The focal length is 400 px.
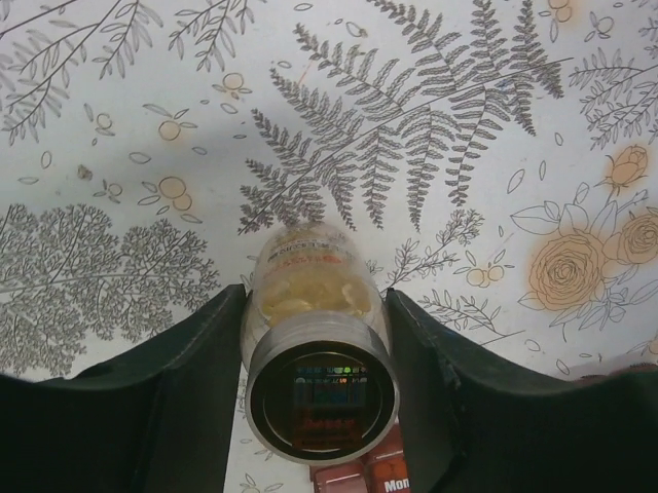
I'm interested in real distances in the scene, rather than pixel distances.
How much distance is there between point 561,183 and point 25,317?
261mm

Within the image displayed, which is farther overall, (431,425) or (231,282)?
(231,282)

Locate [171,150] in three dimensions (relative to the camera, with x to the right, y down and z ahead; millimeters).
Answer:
(-64, -42, 171)

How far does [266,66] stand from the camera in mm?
164

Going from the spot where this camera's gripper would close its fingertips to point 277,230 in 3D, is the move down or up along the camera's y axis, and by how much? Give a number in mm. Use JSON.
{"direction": "up", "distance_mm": 27}

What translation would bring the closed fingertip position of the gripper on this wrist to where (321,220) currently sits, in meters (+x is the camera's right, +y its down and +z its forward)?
(0.002, -0.032, 0.036)

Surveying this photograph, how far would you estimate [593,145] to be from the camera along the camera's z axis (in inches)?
7.27

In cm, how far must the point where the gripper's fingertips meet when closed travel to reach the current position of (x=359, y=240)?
5.0

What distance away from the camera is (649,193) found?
0.636 ft

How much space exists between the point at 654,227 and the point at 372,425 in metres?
0.185

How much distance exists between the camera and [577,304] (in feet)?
0.686

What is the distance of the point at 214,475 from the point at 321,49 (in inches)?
6.12

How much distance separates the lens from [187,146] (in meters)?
0.171

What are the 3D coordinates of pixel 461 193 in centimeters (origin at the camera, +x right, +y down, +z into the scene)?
(6.5, -2.6, 18.7)

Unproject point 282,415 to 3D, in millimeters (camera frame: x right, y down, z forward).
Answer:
(-11, 46, 112)

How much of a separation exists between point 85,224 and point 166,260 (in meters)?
0.038

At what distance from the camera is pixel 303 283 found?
13.0 cm

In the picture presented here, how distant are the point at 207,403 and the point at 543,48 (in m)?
0.189

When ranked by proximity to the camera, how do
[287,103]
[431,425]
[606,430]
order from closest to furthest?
[606,430]
[431,425]
[287,103]

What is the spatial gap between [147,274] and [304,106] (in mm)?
104

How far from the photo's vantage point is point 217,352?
105 millimetres

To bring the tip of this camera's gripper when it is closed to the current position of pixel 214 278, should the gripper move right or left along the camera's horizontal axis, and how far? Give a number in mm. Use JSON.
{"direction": "left", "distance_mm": 49}

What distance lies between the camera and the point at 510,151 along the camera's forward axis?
0.183m

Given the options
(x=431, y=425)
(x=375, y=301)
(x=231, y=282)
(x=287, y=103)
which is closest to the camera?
(x=431, y=425)

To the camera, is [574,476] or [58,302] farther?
[58,302]

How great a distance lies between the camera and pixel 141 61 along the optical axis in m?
0.160

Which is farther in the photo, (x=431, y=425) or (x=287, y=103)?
(x=287, y=103)
